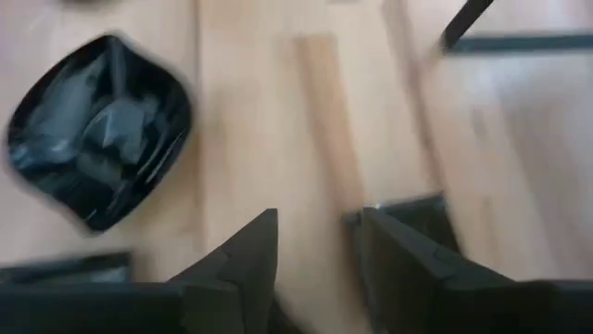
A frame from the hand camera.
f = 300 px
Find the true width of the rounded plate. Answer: 0.081 meters
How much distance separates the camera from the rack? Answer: 0.165 meters
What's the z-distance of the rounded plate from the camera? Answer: 0.147 meters
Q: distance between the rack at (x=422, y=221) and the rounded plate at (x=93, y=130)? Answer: 0.178 meters
